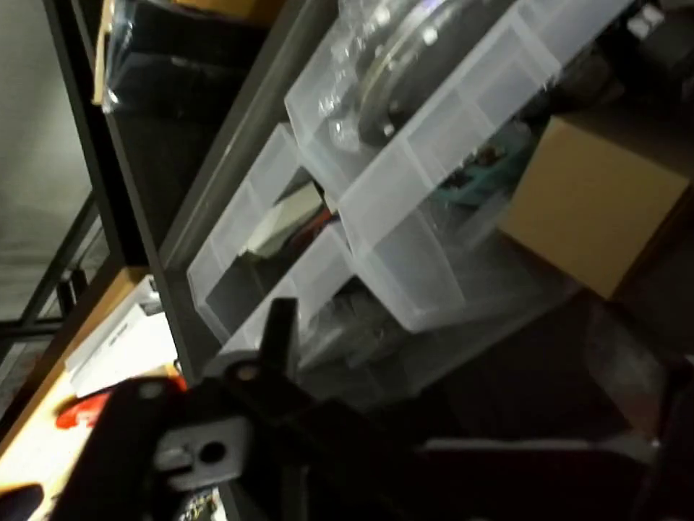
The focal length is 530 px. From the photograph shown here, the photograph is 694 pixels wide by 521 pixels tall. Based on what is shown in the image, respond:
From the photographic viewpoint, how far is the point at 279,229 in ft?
1.99

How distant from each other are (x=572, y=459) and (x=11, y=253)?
2.46 meters

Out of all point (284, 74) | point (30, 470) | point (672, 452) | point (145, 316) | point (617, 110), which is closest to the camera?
point (672, 452)

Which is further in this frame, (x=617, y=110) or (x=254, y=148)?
(x=254, y=148)

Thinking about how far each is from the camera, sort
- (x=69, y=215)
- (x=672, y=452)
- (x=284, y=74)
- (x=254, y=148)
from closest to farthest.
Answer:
(x=672, y=452)
(x=284, y=74)
(x=254, y=148)
(x=69, y=215)

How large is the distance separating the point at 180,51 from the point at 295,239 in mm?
313

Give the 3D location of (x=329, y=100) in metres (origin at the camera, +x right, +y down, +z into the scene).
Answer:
(-0.014, -0.127, 0.421)

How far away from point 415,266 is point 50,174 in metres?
1.83

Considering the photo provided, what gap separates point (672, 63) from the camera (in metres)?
0.28

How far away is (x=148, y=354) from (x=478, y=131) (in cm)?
89.8

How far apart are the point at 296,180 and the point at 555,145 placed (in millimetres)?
228

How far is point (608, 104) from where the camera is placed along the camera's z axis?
1.360ft

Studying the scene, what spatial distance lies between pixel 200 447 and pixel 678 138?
0.41 meters

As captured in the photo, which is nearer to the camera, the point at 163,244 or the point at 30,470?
the point at 163,244

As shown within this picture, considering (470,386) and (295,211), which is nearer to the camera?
(295,211)

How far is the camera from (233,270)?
2.134 ft

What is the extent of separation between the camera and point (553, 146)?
0.38 metres

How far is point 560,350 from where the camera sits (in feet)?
2.01

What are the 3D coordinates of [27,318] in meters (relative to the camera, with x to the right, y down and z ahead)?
(-1.328, 0.239, 2.202)

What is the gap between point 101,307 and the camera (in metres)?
0.97

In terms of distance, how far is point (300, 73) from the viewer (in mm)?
452

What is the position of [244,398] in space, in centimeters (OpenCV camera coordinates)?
(-2.0, 2.7, 10.5)

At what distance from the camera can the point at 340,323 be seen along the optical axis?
1.799ft
